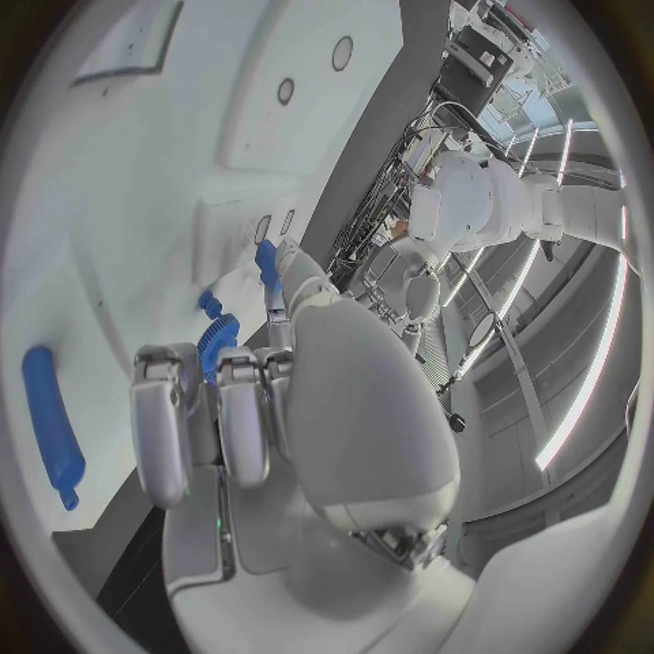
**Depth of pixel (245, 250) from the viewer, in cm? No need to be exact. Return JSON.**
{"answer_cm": 14}

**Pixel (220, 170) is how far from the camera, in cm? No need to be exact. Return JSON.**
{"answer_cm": 8}

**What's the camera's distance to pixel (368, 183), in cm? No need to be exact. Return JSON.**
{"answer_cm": 41}

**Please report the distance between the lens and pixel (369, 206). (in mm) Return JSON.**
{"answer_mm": 508}

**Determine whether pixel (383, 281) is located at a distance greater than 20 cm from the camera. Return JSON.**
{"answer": true}

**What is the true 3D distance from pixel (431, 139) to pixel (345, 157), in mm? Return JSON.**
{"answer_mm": 659}

